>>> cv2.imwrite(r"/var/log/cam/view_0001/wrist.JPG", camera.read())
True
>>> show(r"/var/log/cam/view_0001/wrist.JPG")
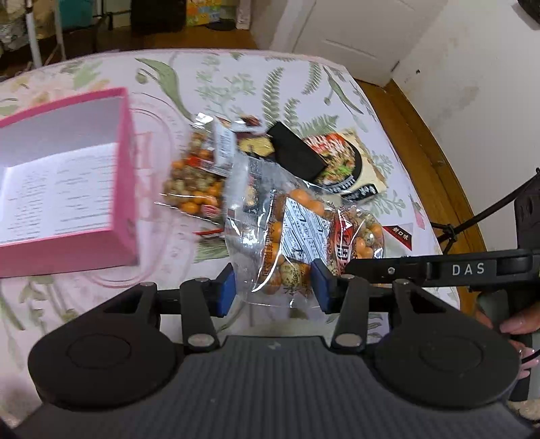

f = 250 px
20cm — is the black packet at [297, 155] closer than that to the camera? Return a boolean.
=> False
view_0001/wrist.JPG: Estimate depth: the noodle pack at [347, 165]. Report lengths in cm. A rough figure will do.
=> 40cm.
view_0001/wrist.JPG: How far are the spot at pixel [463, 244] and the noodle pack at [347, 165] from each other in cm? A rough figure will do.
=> 137cm.
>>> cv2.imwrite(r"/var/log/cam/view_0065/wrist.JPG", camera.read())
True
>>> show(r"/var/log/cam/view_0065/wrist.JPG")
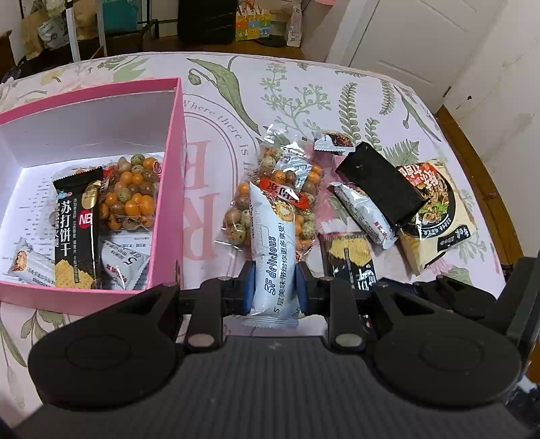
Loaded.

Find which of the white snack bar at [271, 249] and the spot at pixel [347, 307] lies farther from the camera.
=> The white snack bar at [271, 249].
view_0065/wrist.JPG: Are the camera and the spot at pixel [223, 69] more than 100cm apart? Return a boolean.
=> False
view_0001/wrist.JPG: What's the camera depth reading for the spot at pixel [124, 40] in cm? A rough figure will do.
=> 112cm.
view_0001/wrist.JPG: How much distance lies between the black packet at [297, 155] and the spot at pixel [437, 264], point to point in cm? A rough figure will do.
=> 28cm.
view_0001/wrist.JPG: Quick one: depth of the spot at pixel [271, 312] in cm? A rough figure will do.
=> 30cm.
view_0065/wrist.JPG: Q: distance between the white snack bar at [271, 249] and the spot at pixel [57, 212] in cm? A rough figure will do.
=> 21cm.
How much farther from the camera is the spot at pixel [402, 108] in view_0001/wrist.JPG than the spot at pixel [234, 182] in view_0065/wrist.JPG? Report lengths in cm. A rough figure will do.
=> 131cm.
